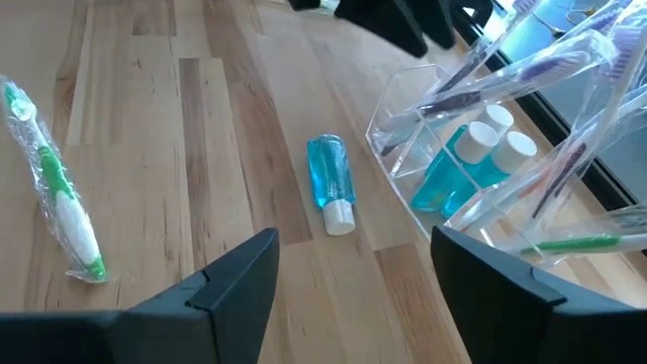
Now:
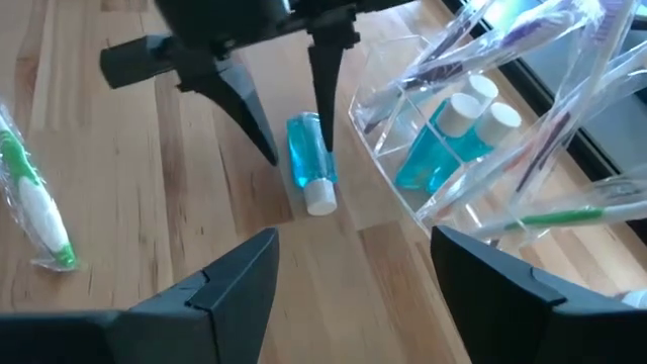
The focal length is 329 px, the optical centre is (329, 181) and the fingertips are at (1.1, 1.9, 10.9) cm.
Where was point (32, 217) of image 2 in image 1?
[67, 230]
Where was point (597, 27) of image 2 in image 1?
[612, 66]
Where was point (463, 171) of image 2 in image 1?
[480, 196]
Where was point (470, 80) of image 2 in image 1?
[487, 109]
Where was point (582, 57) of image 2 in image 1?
[598, 92]
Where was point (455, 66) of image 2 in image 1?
[473, 96]
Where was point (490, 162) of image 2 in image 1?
[506, 188]
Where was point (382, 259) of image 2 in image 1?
[398, 280]
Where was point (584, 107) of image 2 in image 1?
[600, 138]
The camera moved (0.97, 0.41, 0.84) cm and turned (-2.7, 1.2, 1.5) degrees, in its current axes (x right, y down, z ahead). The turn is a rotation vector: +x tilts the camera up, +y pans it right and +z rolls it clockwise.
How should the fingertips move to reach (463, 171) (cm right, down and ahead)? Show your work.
Same point in image 1: (480, 196)
Lens distortion: small
With the camera's turn undone = (480, 196) rotated by (2.7, -1.2, -1.5) degrees = (472, 177)
Disparity in x = 472 - 463 = 9 px, too small to triangulate
Estimated depth ≈ 21.9 cm
Right of the camera = (x - centre x) * depth / focal length = (463 - 329) * 21.9 / 329 = 8.9 cm
Down from the camera = (y - centre y) * depth / focal length = (171 - 181) * 21.9 / 329 = -0.7 cm
From the fingertips = (right, down, depth) - fingertips = (8.9, -0.7, 21.9) - (1.1, 1.9, 10.9) = (7.8, -2.6, 11.0) cm
Between the fingers? no
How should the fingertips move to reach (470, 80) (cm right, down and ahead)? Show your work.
Same point in image 1: (487, 109)
Lens distortion: small
With the camera's turn undone = (487, 109) rotated by (2.7, -1.2, -1.5) degrees = (478, 89)
Disparity in y = 89 - 80 = 9 px, too small to triangulate
Estimated depth ≈ 22.2 cm
Right of the camera = (x - centre x) * depth / focal length = (470 - 329) * 22.2 / 329 = 9.5 cm
Down from the camera = (y - centre y) * depth / focal length = (80 - 181) * 22.2 / 329 = -6.8 cm
From the fingertips = (right, down, depth) - fingertips = (9.5, -6.8, 22.2) - (1.1, 1.9, 10.9) = (8.4, -8.7, 11.3) cm
Between the fingers? no
